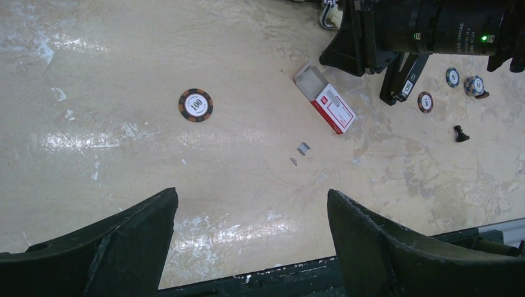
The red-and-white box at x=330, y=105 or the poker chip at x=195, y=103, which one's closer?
The poker chip sits closer.

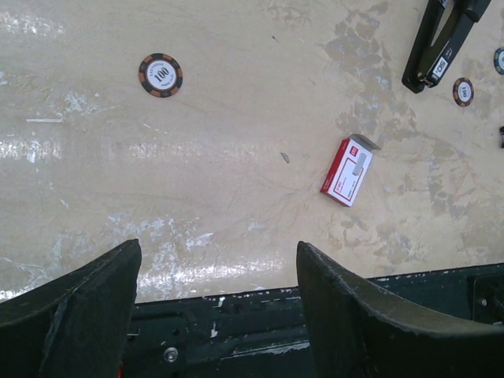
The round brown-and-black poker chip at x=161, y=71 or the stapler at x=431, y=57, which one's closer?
The round brown-and-black poker chip sits closer.

